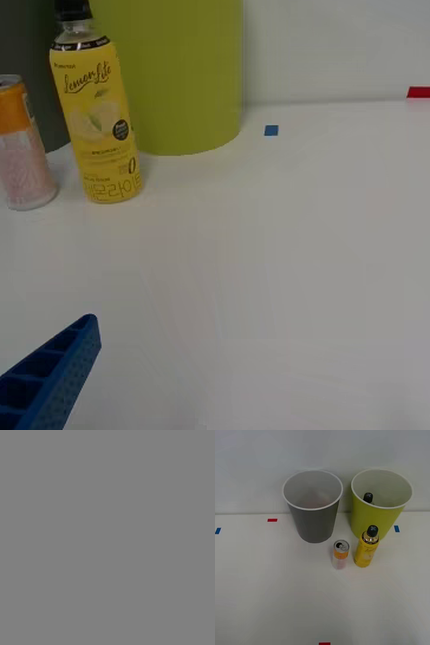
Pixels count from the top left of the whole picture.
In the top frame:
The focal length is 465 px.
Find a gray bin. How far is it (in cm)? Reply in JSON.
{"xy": [20, 46], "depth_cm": 54.3}
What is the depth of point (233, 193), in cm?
50.5
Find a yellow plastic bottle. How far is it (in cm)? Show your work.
Pixel: (96, 104)
Edge pixels: (61, 106), (124, 91)
Span in the image = sqrt((124 - 61)^2 + (106 - 91)^2) = 65 px
Real span: about 6.2 cm
Distance from the camera = focal length * real span / span in the image = 465 * 6.2 / 65 = 44.4 cm
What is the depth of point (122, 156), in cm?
47.9
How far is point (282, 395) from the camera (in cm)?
28.5
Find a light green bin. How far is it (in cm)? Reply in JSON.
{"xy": [168, 50], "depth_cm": 52.1}
